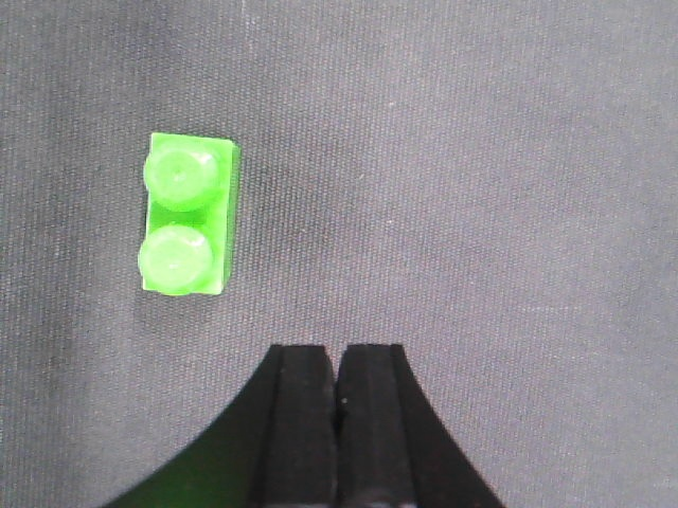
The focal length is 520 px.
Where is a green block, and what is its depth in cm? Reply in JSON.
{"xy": [192, 174], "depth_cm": 19.3}
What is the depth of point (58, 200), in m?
0.234
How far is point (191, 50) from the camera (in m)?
0.234
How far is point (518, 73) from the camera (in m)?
0.243
